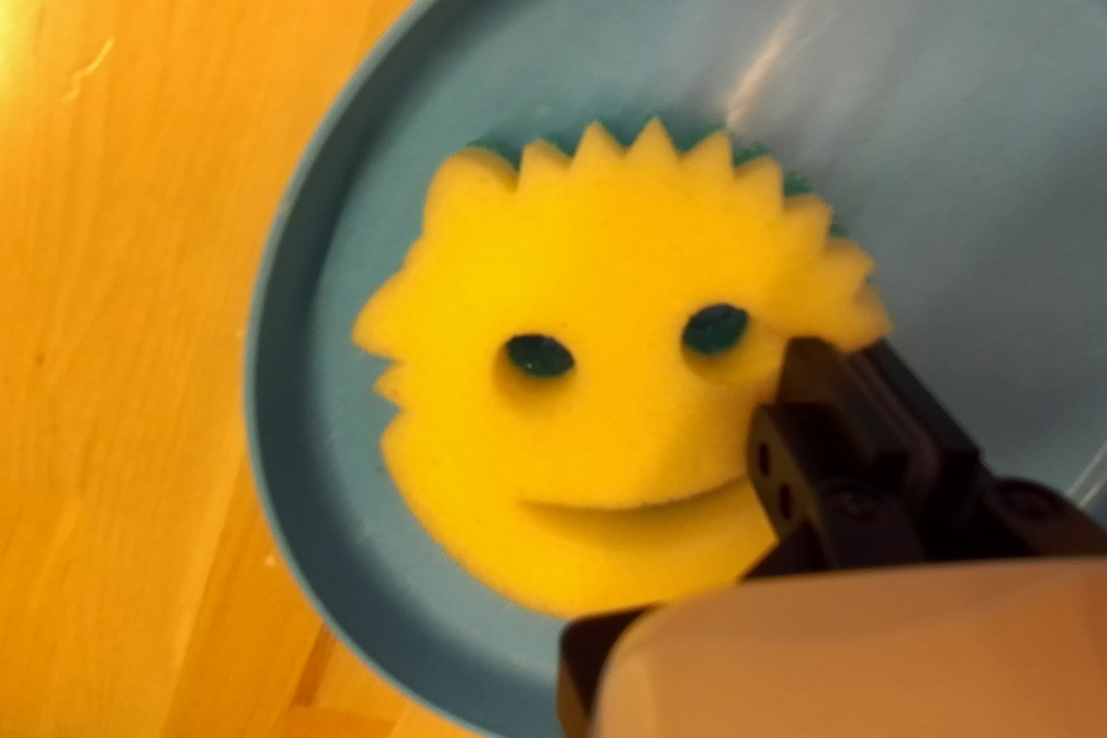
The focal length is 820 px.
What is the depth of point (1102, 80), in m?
0.181
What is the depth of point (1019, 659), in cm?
6.9
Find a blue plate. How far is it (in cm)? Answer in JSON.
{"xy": [1006, 186], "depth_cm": 19.2}
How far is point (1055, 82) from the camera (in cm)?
18.0
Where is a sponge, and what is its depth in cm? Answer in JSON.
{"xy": [603, 279], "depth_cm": 14.7}
